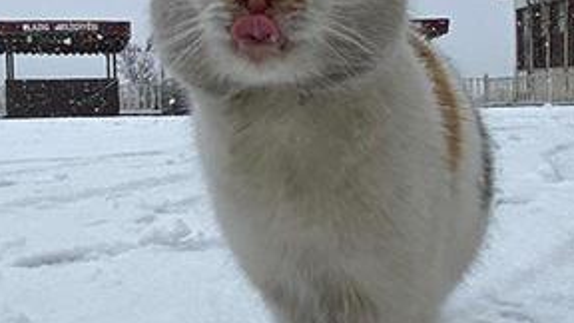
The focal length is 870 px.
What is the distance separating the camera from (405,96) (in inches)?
75.1

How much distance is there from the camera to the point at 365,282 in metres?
1.78

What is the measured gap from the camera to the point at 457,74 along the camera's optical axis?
2.92 meters

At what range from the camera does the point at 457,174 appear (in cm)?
209

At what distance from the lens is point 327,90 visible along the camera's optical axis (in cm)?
181

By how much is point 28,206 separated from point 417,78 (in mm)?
3743

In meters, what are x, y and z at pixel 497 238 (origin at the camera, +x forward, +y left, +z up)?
(4.11, -0.98, -0.36)

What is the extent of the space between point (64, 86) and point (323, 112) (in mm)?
22313

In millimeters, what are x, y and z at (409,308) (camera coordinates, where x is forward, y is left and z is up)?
(1798, -251, -301)

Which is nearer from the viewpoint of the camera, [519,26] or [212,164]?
[212,164]

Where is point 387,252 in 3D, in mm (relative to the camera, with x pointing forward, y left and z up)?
(1765, -203, -183)

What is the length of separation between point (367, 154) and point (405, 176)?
0.09m

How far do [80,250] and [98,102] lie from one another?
20.1m

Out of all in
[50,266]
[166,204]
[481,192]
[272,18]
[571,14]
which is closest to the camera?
[272,18]

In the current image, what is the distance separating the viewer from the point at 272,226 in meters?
1.81

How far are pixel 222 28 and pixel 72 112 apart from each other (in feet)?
73.0

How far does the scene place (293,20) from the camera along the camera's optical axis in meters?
1.73

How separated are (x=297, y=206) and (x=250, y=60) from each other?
0.31 m

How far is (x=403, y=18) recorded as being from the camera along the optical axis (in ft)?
6.38

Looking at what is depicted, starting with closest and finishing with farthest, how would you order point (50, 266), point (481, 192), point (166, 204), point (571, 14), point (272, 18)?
1. point (272, 18)
2. point (481, 192)
3. point (50, 266)
4. point (166, 204)
5. point (571, 14)

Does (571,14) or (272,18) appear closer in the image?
(272,18)

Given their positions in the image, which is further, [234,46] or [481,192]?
[481,192]

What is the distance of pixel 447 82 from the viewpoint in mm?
2478
